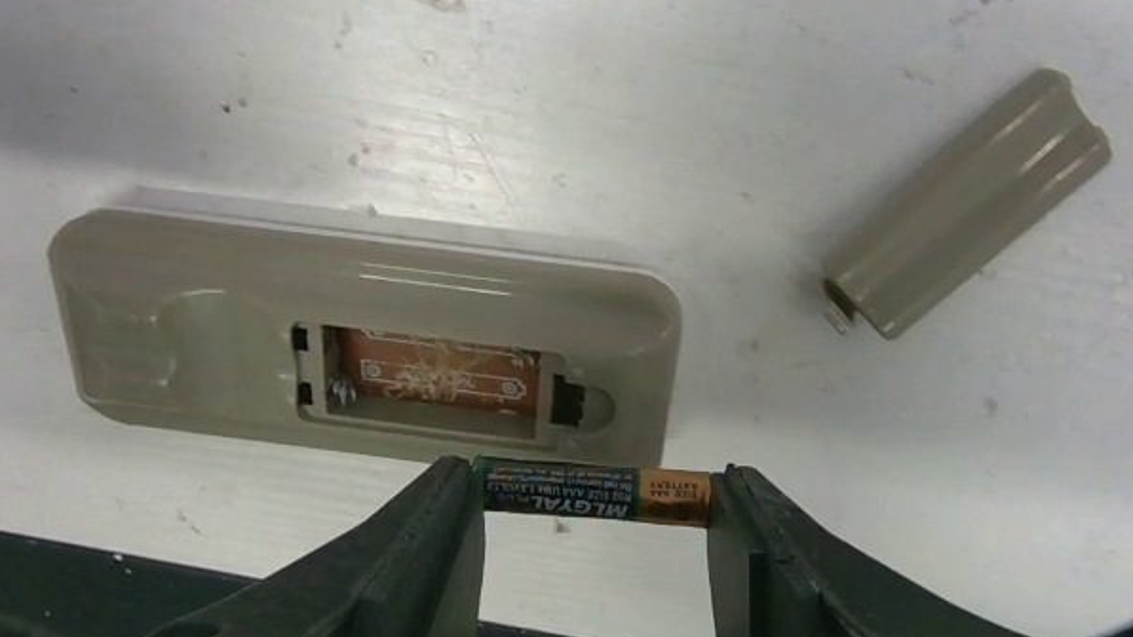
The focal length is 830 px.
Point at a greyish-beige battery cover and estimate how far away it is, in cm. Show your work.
Pixel: (966, 204)
Edges: (831, 313), (1081, 108)
Size in pixels = √((1081 - 831)² + (313 - 108)²) = 323 px
Physical size ≈ 6.0 cm
Depth = focal length · physical size / size in pixels = 830 · 6.0 / 323 = 15.4 cm
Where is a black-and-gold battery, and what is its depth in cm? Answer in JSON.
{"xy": [573, 489], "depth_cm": 14.2}
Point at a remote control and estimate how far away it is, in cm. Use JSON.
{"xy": [364, 328], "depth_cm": 16.6}
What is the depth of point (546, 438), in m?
0.175
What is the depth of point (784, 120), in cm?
16.2
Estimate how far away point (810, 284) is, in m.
0.177
